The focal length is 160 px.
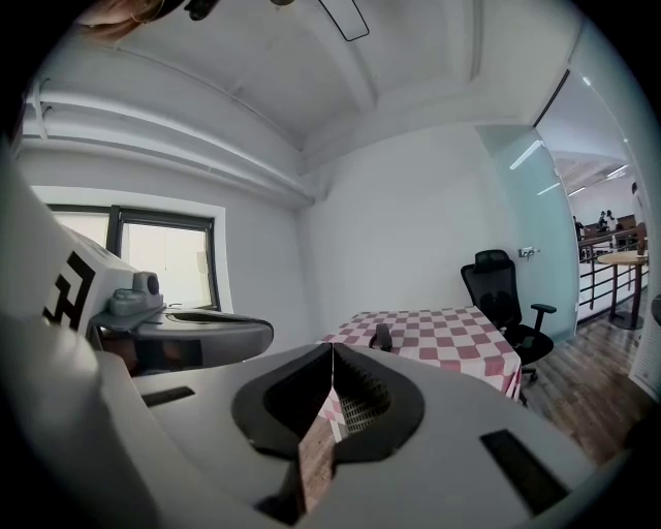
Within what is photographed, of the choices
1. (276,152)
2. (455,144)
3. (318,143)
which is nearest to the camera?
(455,144)

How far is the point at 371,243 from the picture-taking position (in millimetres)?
1606

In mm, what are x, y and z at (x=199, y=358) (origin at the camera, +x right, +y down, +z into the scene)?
(-86, 60, 73)

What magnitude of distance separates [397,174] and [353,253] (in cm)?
97.8

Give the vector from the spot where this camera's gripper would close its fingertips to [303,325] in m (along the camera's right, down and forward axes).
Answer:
(-0.365, 0.727, 1.775)

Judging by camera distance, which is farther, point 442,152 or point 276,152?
point 276,152

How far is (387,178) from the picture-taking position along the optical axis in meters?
1.485

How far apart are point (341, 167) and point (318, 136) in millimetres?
853

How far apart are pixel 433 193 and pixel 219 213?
6.693 ft

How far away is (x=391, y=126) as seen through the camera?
1.470 m

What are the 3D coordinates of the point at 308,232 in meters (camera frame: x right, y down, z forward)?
(-0.313, -0.407, 1.976)

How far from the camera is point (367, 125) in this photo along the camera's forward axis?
1.620 metres

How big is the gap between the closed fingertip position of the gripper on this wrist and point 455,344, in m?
0.631

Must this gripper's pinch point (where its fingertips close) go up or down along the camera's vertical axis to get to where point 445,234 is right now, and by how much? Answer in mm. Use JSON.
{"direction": "up", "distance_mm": 338}

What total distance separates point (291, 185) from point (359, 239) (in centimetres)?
91.8

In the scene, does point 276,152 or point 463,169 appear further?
point 276,152

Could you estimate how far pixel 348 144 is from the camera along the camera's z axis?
1.740 m

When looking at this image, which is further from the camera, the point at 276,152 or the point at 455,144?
the point at 276,152

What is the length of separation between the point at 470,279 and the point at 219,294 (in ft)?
7.287

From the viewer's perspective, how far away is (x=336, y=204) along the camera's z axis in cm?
177.7

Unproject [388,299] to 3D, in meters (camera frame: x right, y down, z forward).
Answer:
(0.581, 0.358, 1.538)

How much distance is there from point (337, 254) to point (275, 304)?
0.877 meters

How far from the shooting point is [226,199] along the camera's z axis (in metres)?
1.196

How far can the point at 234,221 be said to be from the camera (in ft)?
4.144

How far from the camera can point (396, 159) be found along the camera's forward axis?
1.428 m

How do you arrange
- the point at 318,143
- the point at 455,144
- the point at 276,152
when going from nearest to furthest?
the point at 455,144 < the point at 276,152 < the point at 318,143

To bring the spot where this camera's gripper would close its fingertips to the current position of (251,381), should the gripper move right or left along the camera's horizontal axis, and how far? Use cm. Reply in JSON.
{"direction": "left", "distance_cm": 2.5}
